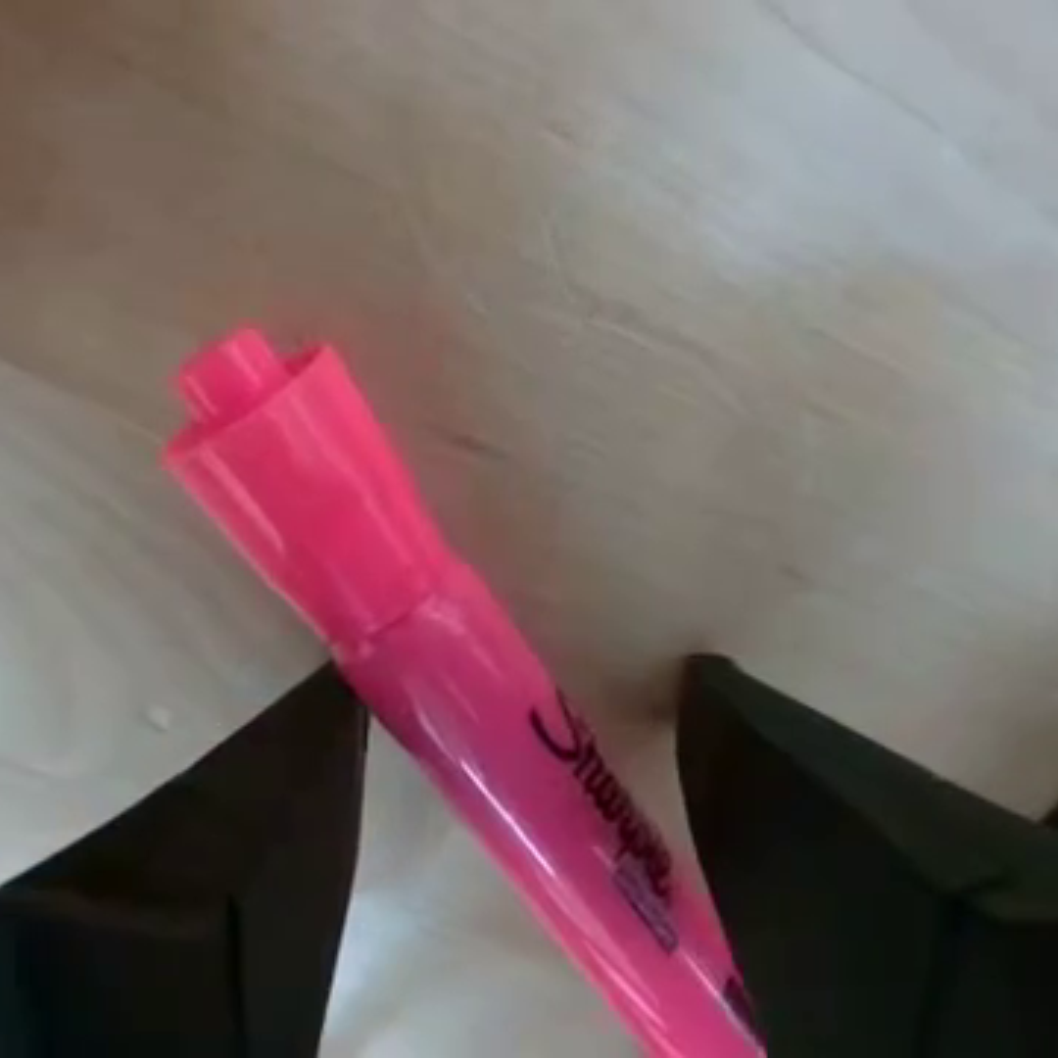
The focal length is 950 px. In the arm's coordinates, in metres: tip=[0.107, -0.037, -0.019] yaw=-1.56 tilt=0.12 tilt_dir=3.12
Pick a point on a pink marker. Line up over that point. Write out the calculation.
Pink marker: pixel (415, 636)
Spot straight below the gripper: (510, 694)
Offset right in the picture ≈ -0.011 m
Offset up in the picture ≈ 0.016 m
Picture right, in the arm's axes = (cos(yaw), sin(yaw)) = (cos(-1.56), sin(-1.56)) = (0.011, -1.000)
Picture up, in the arm's axes = (-sin(yaw), cos(yaw)) = (1.000, 0.011)
Move = offset right × picture right + offset up × picture up = -0.011 × (0.011, -1.000) + 0.016 × (1.000, 0.011) = (0.016, 0.011) m
New position = tip + move = (0.107, -0.037) + (0.016, 0.011) = (0.123, -0.026) m
Length of the move = √(0.016² + 0.011²) = 0.019 m
Lined up to begin with (within 0.02 m)? 0.019 < 0.02, so yes
